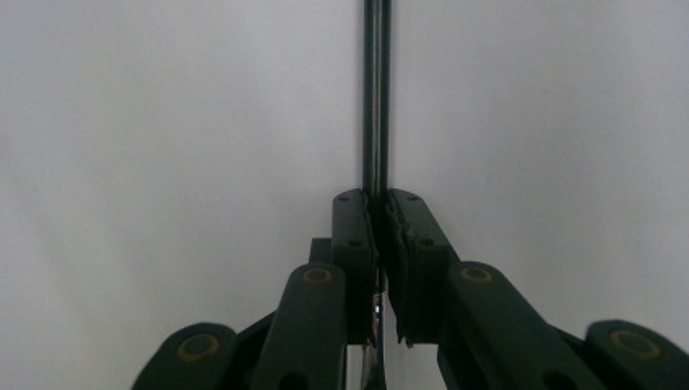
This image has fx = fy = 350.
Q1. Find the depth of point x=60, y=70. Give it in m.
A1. Approximately 0.107 m.

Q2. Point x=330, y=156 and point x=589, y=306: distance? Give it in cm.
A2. Around 9.6 cm.

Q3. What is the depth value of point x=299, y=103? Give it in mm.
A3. The depth is 106 mm.

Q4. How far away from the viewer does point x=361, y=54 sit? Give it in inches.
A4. Its depth is about 4.0 in.

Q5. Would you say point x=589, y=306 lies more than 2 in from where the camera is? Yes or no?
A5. yes

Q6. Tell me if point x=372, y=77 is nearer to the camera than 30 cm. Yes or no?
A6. yes

